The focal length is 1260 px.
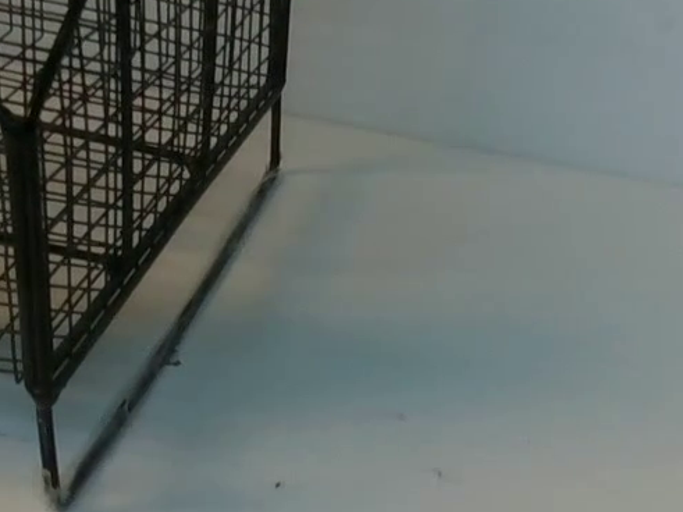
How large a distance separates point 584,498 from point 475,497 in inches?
1.37

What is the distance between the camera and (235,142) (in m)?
0.48

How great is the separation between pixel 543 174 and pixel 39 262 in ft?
1.02

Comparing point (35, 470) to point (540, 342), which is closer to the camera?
point (35, 470)

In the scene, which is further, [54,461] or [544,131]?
[544,131]

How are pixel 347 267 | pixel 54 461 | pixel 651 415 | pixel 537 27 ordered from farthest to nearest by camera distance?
pixel 537 27 → pixel 347 267 → pixel 651 415 → pixel 54 461

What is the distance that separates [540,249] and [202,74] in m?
0.16

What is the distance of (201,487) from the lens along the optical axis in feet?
1.22

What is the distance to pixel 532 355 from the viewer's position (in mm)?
448

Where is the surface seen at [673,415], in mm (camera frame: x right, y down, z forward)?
(114, 54, 421)

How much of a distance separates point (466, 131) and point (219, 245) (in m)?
0.15

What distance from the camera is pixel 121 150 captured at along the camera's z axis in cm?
38.2

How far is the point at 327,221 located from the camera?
20.60 inches

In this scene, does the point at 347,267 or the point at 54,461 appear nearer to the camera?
the point at 54,461

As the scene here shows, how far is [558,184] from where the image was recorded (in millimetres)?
570

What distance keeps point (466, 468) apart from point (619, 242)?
0.570 ft

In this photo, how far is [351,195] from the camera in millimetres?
545

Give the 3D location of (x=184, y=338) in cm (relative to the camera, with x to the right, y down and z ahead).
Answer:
(-5.4, 2.9, 44.1)

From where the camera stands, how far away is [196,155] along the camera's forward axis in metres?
0.45

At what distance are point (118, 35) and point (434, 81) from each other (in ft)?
0.80

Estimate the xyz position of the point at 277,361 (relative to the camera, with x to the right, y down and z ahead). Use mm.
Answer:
(-22, 36, 433)

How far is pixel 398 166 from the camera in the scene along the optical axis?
57.4cm

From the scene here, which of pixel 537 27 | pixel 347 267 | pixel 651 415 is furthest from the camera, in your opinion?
pixel 537 27
